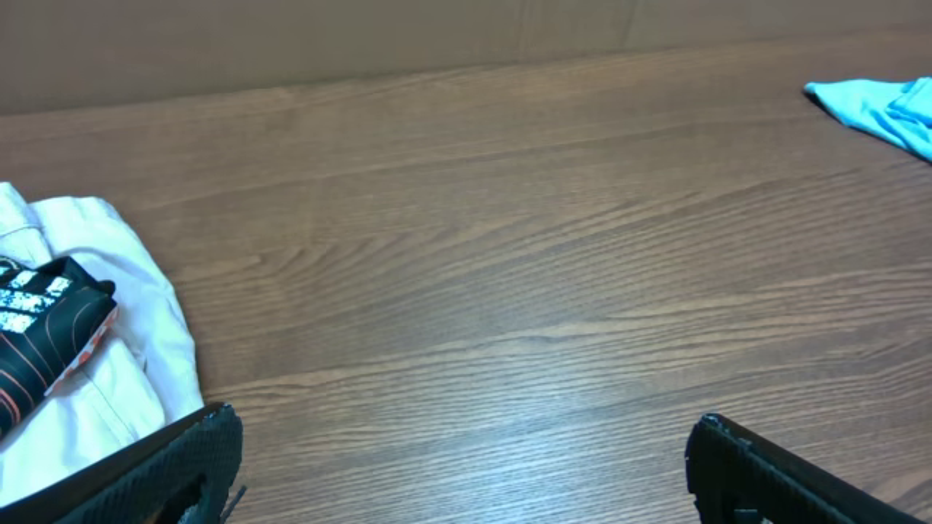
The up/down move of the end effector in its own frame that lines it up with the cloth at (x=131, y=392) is 5in down.
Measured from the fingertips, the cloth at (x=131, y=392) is 12in away.
